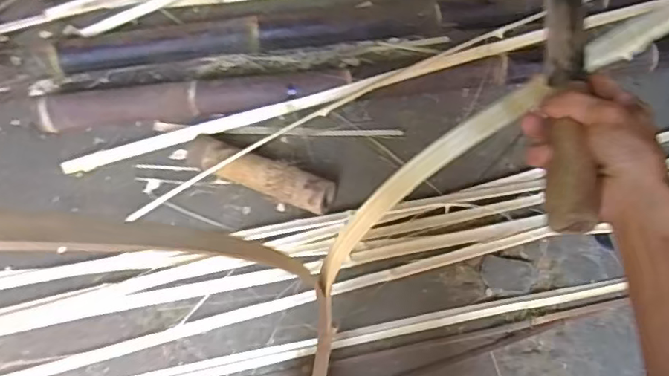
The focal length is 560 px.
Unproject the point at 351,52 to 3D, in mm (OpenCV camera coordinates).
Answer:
(51, -344, 1483)

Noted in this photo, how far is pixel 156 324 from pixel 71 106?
1.804 feet

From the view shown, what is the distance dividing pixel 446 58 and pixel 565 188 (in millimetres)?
1043

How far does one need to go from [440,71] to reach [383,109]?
16.4 cm

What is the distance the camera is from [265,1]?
1.59 metres

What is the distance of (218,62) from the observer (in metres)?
1.50

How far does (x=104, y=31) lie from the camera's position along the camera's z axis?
153.7cm

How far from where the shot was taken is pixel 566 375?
1.06 meters

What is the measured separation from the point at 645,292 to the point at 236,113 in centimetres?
119.9

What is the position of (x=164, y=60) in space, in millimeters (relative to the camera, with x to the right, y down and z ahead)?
(-396, -302, 1474)

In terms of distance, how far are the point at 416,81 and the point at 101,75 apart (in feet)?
2.50

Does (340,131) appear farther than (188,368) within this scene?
Yes

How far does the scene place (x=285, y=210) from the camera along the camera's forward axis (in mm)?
1302

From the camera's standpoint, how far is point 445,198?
4.100 feet

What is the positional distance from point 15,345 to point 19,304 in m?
0.08

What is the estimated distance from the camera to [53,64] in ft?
4.80

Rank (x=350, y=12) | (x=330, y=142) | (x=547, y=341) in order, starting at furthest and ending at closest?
(x=350, y=12) > (x=330, y=142) > (x=547, y=341)

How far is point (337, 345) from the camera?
3.710 ft

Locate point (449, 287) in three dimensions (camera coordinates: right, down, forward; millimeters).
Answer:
(250, 215, 1182)

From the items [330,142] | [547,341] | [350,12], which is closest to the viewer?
[547,341]

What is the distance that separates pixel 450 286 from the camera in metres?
1.18
